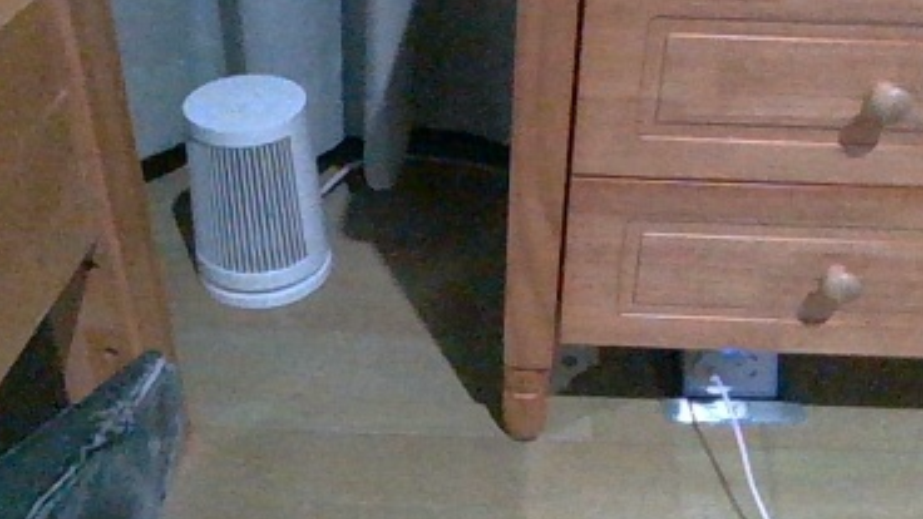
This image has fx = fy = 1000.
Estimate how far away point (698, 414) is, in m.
0.838
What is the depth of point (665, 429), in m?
0.827
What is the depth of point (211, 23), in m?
0.995
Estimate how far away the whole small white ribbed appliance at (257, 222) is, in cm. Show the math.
Real size ≈ 21.6 cm
Edge pixels: (233, 76), (271, 304)
Apparent size = √((271 − 233)² + (304 − 76)²) = 231 px
Depth = focal length × real size / apparent size = 1000 × 21.6 / 231 = 93.5 cm
